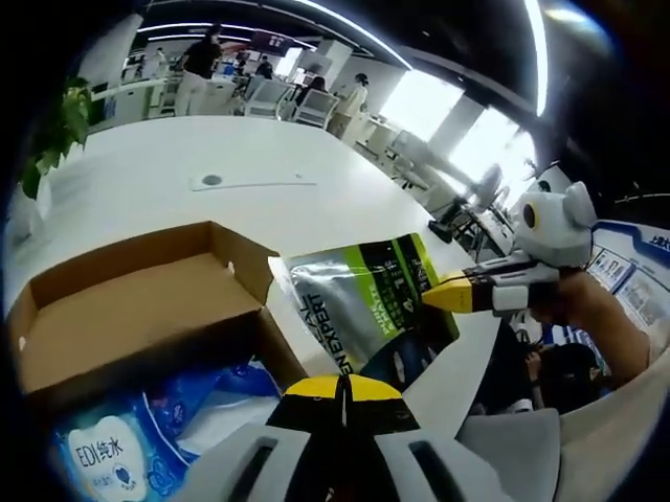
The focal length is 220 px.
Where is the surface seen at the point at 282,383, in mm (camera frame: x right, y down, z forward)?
(-47, 83, 147)

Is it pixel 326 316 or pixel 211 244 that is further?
pixel 211 244

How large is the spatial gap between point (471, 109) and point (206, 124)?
15.313 ft

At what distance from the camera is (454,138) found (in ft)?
11.045

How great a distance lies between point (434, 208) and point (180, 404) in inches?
90.11

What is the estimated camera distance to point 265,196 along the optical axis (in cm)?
38.5

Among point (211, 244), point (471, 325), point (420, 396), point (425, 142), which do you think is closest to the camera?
point (211, 244)

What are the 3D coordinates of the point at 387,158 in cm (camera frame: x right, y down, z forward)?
(83.2, -224.1, 384.8)

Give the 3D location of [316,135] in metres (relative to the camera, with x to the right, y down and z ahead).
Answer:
(-0.128, -0.618, 0.847)

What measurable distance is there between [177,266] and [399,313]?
0.775 ft

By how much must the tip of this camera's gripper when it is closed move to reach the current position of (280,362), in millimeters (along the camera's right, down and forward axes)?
(-44, 13, 18)

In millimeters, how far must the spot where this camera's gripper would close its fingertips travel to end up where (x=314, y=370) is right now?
117

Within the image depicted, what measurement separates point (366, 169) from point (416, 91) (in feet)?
15.199

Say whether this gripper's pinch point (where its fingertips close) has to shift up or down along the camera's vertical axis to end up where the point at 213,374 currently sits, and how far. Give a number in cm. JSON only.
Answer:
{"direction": "down", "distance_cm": 2.4}

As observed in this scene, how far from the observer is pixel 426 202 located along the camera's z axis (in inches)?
83.01

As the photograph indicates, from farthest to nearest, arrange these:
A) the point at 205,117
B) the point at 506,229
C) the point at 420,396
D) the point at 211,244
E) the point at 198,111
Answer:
the point at 198,111 → the point at 506,229 → the point at 205,117 → the point at 420,396 → the point at 211,244

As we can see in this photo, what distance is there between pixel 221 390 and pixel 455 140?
478.7cm

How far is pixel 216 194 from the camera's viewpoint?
329 millimetres

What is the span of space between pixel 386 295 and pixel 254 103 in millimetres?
2588

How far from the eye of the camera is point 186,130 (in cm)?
44.4

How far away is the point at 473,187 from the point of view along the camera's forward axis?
774 millimetres

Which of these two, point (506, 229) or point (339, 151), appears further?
point (506, 229)

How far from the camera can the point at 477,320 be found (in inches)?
17.70

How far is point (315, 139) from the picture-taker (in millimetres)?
786

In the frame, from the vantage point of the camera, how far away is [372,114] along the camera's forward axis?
3827 mm

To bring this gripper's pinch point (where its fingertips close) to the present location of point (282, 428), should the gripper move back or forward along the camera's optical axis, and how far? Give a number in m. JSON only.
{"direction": "back", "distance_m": 0.068}
